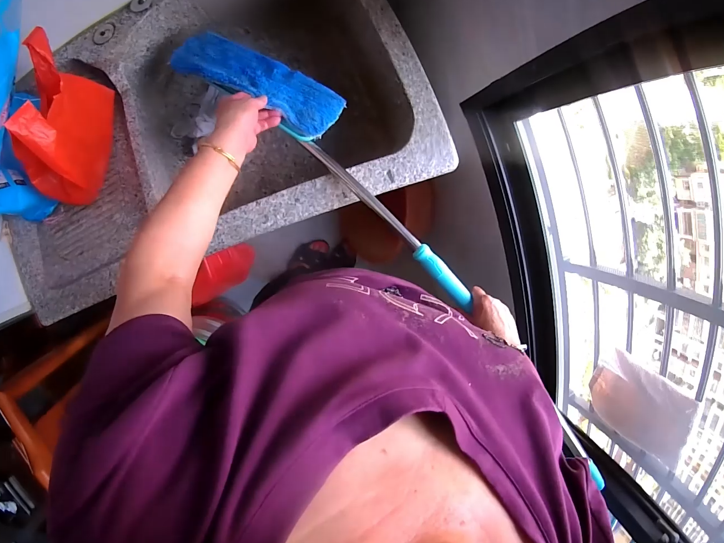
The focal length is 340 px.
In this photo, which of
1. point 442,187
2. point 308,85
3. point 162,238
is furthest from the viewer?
point 442,187

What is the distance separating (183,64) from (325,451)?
628 millimetres

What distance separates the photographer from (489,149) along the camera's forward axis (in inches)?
26.07

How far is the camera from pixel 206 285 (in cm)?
81.3

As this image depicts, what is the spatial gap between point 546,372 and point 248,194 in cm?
85.4

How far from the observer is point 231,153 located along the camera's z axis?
39.1 cm

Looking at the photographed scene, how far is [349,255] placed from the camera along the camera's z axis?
1.257 m

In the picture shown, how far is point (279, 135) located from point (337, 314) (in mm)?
580

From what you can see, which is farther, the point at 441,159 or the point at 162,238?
the point at 441,159

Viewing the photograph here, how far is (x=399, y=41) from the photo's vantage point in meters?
0.494

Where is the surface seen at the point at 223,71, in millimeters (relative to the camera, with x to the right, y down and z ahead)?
(-213, -335, 464)

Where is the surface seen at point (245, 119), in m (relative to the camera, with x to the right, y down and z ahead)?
(-0.146, -0.201, 0.400)

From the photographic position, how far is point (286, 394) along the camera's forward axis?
0.165 metres

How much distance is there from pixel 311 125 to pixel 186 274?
0.309 meters

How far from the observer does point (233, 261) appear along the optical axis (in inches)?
40.16

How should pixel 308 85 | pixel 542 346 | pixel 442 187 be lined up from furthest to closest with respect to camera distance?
1. pixel 442 187
2. pixel 542 346
3. pixel 308 85

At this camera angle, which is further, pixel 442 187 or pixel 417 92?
pixel 442 187

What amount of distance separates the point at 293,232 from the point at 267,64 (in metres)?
0.800

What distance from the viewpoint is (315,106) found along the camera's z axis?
49.5 cm

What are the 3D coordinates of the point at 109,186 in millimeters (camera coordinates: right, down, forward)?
(-450, -163, 486)

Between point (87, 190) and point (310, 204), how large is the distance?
0.383 m

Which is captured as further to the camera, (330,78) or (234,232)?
(330,78)

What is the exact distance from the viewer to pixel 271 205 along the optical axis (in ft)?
1.692
